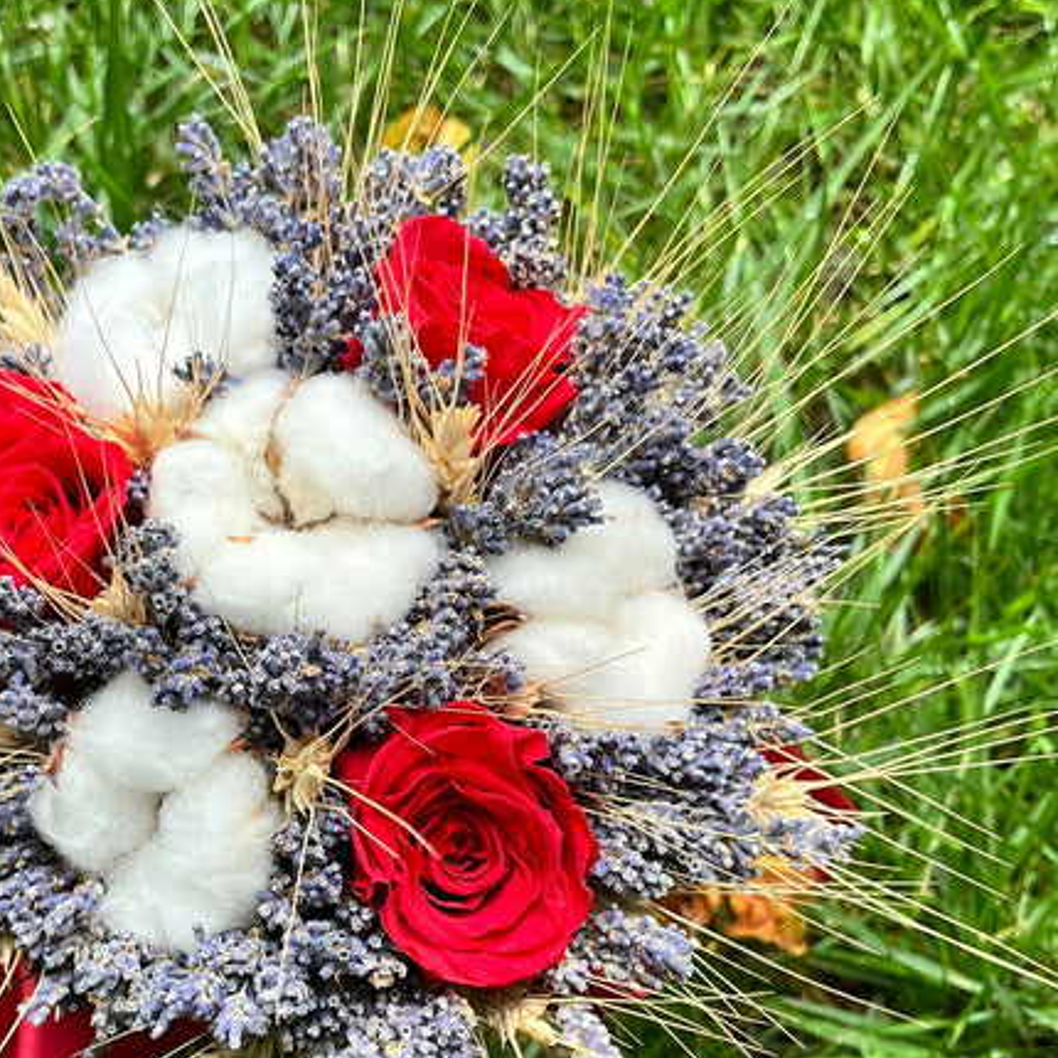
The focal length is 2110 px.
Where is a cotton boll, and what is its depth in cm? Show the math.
Location: (318, 576)
Edges: (193, 589), (436, 567)
Size in the image = √((436 - 193)² + (589 - 567)²) = 244 px
Actual size ≈ 4.9 cm
Distance from the camera = focal length × actual size / size in the image = 2110 × 4.9 / 244 = 42.4 cm
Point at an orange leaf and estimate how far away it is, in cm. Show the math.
Location: (756, 906)
Edges: (670, 909), (815, 891)
Size in the image = √((815 - 670)² + (909 - 891)²) = 146 px
Actual size ≈ 4.0 cm
Distance from the camera = focal length × actual size / size in the image = 2110 × 4.0 / 146 = 57.8 cm
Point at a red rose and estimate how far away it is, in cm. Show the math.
Location: (468, 845)
Edges: (404, 712), (530, 978)
Size in the image = √((530 - 404)² + (978 - 712)²) = 294 px
Actual size ≈ 5.8 cm
Distance from the camera = focal length × actual size / size in the image = 2110 × 5.8 / 294 = 41.6 cm
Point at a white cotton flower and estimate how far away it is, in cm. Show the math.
Location: (301, 508)
Edges: (178, 441), (429, 576)
Size in the image = √((429 - 178)² + (576 - 441)²) = 285 px
Actual size ≈ 5.7 cm
Distance from the camera = focal length × actual size / size in the image = 2110 × 5.7 / 285 = 42.2 cm
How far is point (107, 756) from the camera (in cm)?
42.2
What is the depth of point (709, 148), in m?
0.65
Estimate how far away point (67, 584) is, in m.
0.43
